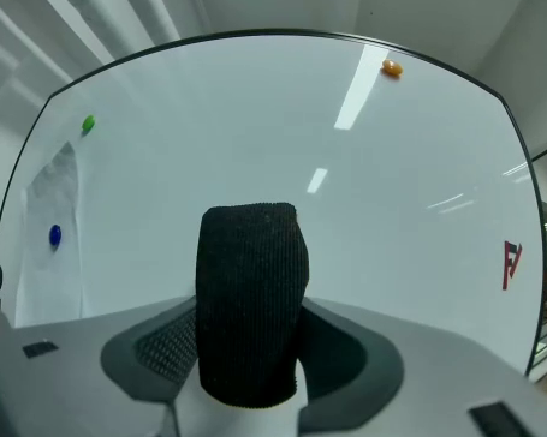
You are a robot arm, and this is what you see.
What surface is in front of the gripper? A glossy whiteboard
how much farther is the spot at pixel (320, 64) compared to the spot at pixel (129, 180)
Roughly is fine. Approx. 26 millimeters.
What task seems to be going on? The gripper seems to be wiping a whiteboard with a black eraser.
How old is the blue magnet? The photo can't show how old it is.
